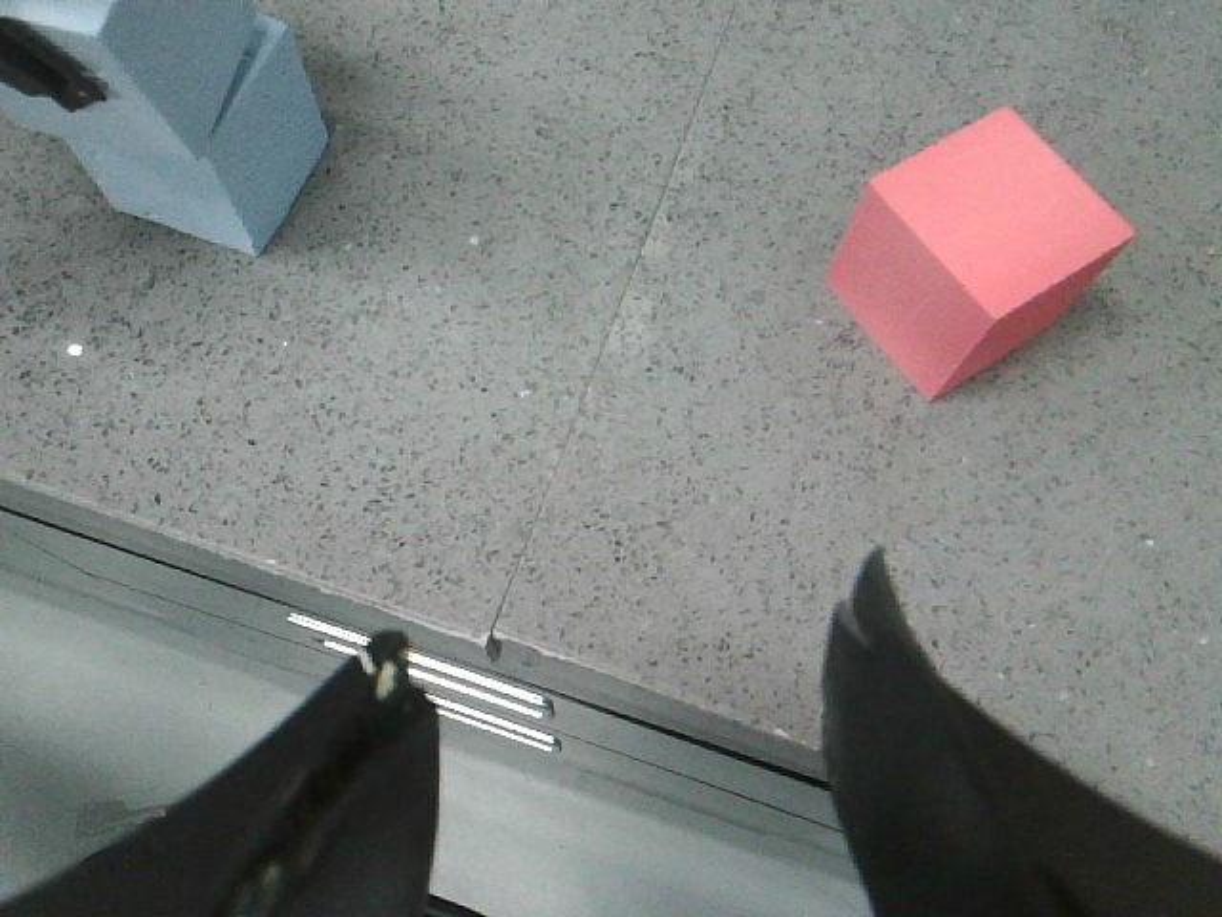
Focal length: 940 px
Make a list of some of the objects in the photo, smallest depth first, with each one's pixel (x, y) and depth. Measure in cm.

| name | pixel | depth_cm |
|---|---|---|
| light blue box | [167, 69] | 27.8 |
| pink cube | [953, 256] | 29.3 |
| light blue box | [270, 136] | 33.3 |

